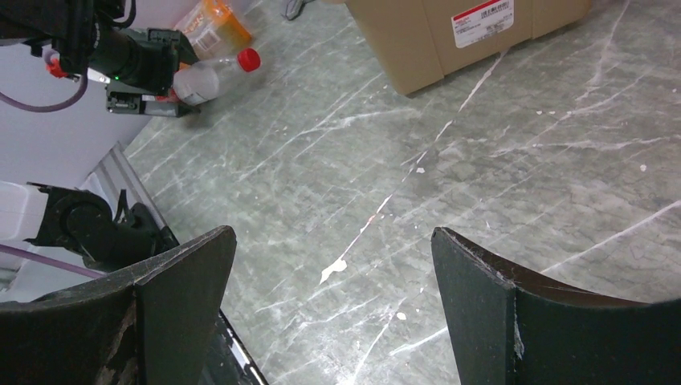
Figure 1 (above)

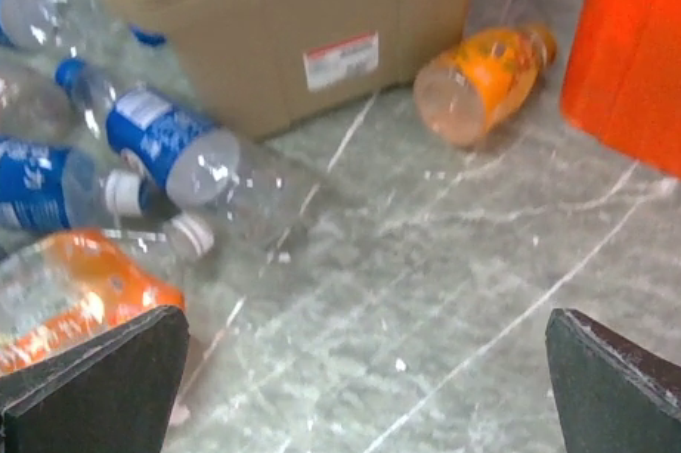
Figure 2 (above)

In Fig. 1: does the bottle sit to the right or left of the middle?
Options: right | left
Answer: left
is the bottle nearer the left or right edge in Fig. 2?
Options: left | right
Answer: right
